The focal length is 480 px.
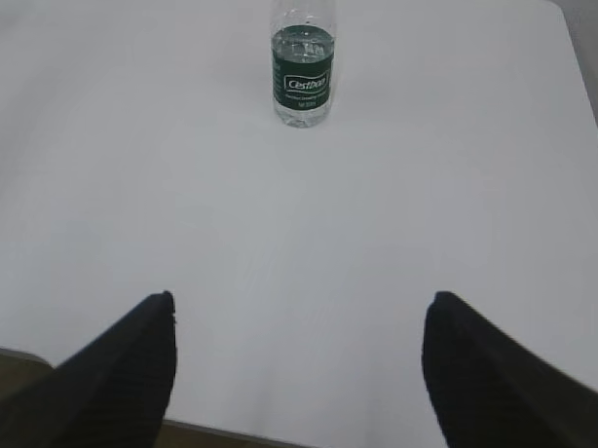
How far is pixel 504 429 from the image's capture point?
0.261 feet

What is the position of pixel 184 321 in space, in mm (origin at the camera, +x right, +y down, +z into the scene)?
(-86, 73, 362)

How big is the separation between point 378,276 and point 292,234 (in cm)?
8.0

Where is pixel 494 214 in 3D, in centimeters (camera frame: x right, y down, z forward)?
(17.3, -0.8, 42.3)

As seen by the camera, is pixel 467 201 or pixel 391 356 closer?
pixel 391 356

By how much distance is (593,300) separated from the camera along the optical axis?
1.232 feet

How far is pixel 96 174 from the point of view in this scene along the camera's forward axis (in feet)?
1.457

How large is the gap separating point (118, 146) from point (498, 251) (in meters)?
0.361

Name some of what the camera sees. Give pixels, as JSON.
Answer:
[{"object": "dark green label band", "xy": [303, 82]}]

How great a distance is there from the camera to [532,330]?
0.361m

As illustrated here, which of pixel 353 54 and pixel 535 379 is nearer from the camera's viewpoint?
pixel 535 379

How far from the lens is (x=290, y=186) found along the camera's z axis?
439 millimetres

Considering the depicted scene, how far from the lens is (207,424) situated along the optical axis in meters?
0.321

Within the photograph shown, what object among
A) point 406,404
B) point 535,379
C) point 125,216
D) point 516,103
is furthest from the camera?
point 516,103

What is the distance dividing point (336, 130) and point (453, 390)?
0.402 meters

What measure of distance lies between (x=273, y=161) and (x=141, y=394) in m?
0.371

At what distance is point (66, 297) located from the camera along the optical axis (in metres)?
0.373

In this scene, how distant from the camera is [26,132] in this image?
1.554 ft
